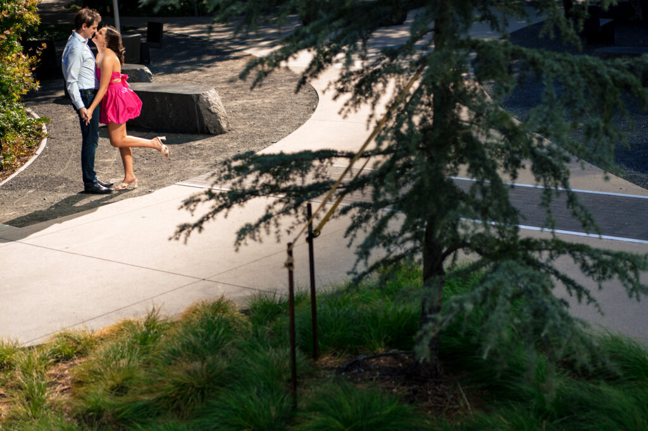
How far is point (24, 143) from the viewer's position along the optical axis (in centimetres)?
1067

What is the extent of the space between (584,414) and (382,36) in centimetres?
1926

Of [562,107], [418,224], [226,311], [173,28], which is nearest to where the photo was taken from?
[562,107]

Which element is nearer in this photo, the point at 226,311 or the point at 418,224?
the point at 418,224

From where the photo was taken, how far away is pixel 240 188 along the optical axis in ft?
12.8

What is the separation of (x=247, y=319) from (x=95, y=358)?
1005 millimetres

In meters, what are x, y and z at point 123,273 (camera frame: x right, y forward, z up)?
(-1.67, 5.96, -0.49)

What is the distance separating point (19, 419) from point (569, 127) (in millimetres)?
3190

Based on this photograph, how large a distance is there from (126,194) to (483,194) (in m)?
6.16

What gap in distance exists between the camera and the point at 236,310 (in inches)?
197

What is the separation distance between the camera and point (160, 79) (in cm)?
1658

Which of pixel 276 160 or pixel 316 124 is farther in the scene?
pixel 316 124

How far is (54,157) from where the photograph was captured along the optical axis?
34.1 feet

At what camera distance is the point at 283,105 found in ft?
44.7

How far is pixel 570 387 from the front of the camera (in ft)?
12.0

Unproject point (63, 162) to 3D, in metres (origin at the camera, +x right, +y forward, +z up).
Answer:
(-3.66, 10.05, 0.74)

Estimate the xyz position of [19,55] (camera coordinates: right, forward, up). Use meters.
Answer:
(-4.67, 10.98, 2.45)

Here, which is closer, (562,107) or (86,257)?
(562,107)

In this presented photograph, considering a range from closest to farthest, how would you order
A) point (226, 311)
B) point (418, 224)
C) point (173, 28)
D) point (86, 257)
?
point (418, 224), point (226, 311), point (86, 257), point (173, 28)

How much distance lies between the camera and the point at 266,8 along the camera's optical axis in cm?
368

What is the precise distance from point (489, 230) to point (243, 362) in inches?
68.3

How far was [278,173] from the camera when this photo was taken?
3.69 meters

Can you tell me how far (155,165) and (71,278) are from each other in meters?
3.98
